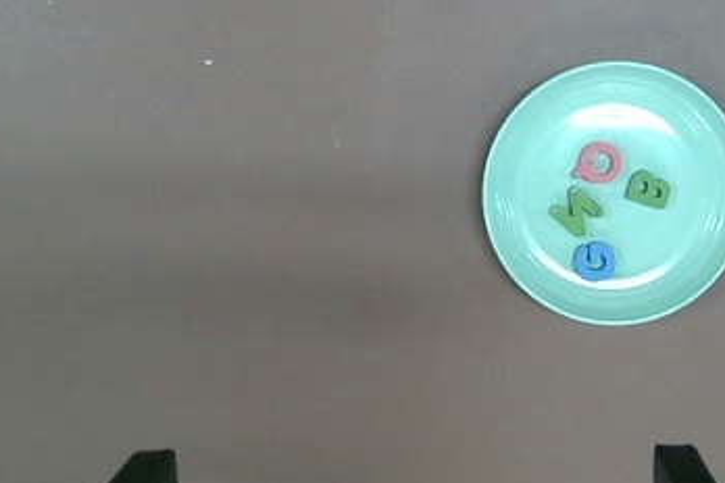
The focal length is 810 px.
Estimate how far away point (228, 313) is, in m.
0.643
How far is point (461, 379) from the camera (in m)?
0.641
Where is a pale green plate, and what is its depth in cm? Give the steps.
Pixel: (615, 173)
Edges: (616, 63), (616, 323)
Span in pixels = 323 - 63 = 260 px
Real span ≈ 19.6 cm
Depth = focal length × real span / span in pixels = 810 × 19.6 / 260 = 61.1 cm
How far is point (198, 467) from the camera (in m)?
0.655
